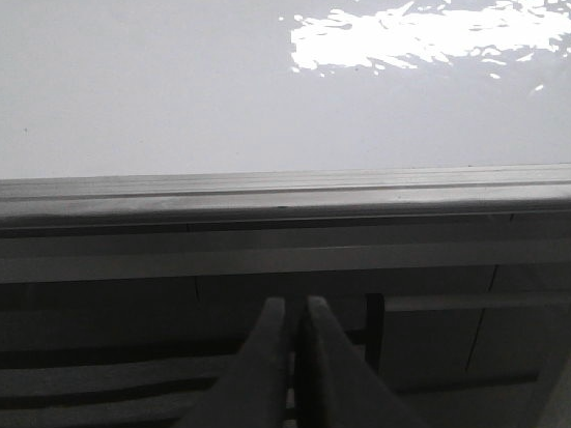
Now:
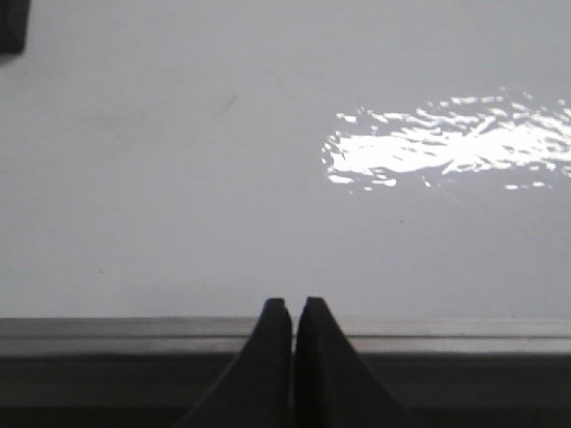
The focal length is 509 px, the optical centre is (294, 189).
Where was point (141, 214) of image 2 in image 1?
[64, 63]
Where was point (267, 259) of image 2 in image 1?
[212, 113]
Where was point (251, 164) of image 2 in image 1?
[189, 6]
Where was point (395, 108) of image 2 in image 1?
out of view
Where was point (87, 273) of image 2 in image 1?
[8, 130]
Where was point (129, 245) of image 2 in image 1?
[53, 98]
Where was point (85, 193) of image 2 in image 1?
out of view
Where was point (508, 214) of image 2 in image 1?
[472, 58]
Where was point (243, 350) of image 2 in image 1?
on the gripper
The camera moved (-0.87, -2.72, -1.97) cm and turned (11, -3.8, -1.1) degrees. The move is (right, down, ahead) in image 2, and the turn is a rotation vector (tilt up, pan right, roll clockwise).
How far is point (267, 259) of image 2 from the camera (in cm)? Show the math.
In image 1: (212, 113)
Lens distortion: small
Corrected for the turn = (212, 113) rotated by (-11, 3.8, 1.1) degrees = (248, 210)
Shift in y = 210 - 259 = -49 px
Pixels from centre = 210 - 189 = 21 px
Depth = (focal length * move down - pixels from centre * move ahead) / shift = (509 * (-2.72) - 21 * (-1.97)) / (-49) = (-1384.48 - (-41.37)) / (-49) = -1343.11 / (-49) = 27.4 cm
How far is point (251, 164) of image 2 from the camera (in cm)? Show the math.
In image 1: (189, 6)
Lens distortion: small
Corrected for the turn = (189, 6) rotated by (-11, 3.8, 1.1) degrees = (230, 110)
Shift in y = 110 - 164 = -54 px
Pixels from centre = 110 - 189 = -79 px
Depth = (focal length * move down - pixels from centre * move ahead) / shift = (509 * (-2.72) - (-79) * (-1.97)) / (-54) = (-1384.48 - 155.63) / (-54) = -1540.11 / (-54) = 28.5 cm
